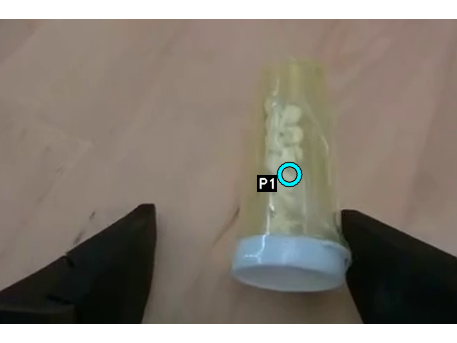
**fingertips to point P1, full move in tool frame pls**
1.0cm right, 2.0cm up and 0.5cm back in the hand's frame.

